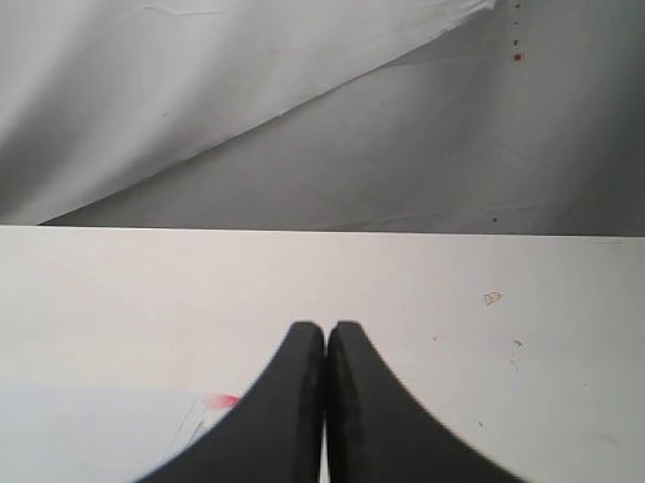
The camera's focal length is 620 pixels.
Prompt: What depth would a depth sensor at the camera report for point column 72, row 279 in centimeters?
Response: 63.9 centimeters

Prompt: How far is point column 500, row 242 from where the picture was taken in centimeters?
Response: 63.9 centimeters

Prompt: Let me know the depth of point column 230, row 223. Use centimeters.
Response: 103.2 centimeters

